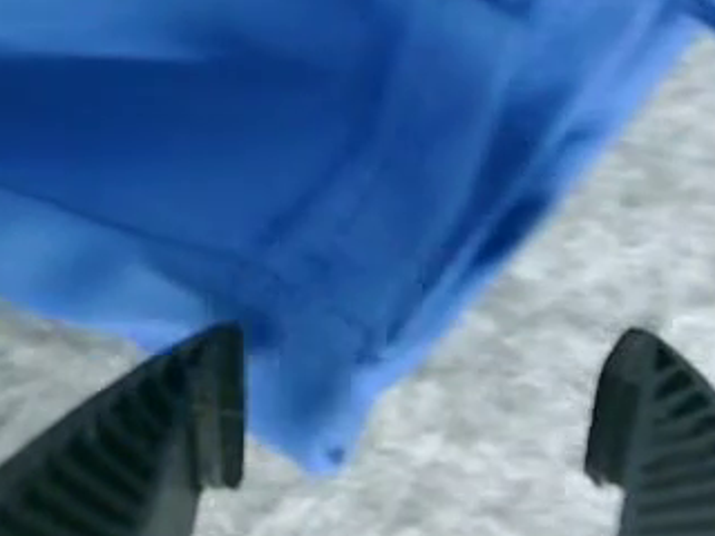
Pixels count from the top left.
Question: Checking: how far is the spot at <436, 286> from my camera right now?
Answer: Estimated at 150 millimetres.

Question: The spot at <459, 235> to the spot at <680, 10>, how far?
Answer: Roughly 47 millimetres.

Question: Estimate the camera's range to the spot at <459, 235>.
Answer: The camera is 149 millimetres from the spot at <459, 235>.

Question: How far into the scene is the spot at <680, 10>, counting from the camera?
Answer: Its depth is about 147 millimetres.

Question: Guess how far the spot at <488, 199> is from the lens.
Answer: Approximately 149 millimetres.

